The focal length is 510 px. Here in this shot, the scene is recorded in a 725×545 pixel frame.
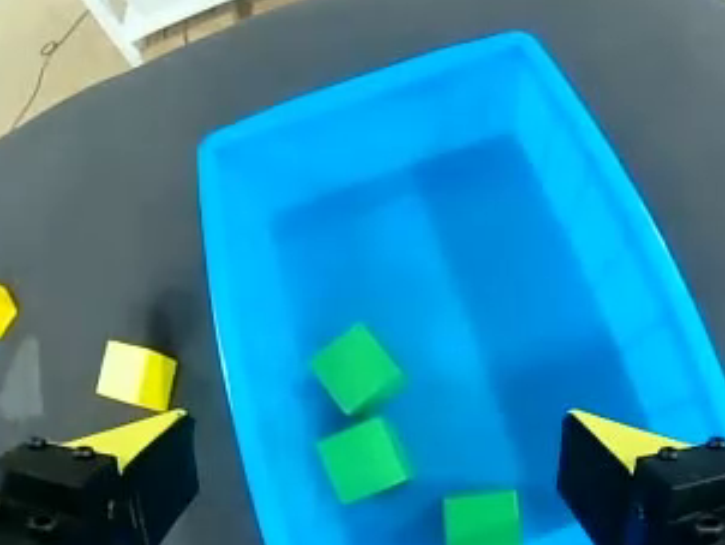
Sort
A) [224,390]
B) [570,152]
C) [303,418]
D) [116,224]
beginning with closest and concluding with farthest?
[570,152] → [303,418] → [224,390] → [116,224]

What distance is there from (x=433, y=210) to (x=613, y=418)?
0.460 feet

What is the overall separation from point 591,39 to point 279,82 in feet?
0.712

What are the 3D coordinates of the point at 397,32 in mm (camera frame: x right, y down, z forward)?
(23, -167, 326)

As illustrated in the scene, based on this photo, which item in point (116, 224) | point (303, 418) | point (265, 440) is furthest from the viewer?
point (116, 224)

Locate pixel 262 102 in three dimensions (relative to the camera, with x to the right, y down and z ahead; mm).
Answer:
(-69, -115, 328)

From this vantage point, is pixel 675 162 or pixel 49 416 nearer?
pixel 675 162

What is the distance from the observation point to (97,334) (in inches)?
11.46

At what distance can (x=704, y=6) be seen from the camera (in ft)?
0.933

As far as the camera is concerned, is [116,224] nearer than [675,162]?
No

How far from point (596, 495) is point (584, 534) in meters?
0.136

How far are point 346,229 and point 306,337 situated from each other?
62mm

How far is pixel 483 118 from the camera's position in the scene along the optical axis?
0.836 ft

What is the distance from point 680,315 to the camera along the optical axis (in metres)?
0.158

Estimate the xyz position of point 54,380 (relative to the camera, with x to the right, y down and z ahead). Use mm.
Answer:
(-205, 74, 287)

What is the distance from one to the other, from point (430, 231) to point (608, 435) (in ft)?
0.595

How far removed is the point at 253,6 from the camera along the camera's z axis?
142.1cm

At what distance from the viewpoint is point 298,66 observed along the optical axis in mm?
333

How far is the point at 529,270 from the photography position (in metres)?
0.242

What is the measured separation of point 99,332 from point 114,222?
7.8 centimetres

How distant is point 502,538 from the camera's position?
0.566ft

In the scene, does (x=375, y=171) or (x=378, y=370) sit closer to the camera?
(x=378, y=370)

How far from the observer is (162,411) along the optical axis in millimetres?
258
